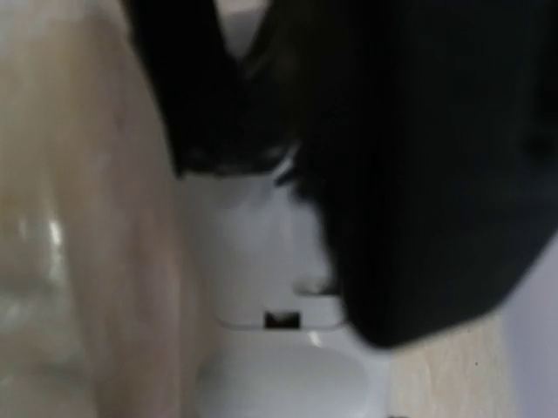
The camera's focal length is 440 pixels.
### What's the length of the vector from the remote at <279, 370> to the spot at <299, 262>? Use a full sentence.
The remote at <279, 370> and the spot at <299, 262> sit about 2.0 centimeters from each other.

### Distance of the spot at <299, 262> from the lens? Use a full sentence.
From where the picture was taken, the spot at <299, 262> is about 8.3 centimeters away.

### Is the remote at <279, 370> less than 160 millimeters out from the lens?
yes

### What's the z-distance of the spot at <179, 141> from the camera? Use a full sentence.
The z-distance from the camera to the spot at <179, 141> is 5.5 centimeters.

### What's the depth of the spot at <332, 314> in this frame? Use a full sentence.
The spot at <332, 314> has a depth from the camera of 8.3 centimeters.

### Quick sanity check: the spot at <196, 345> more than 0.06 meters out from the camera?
yes

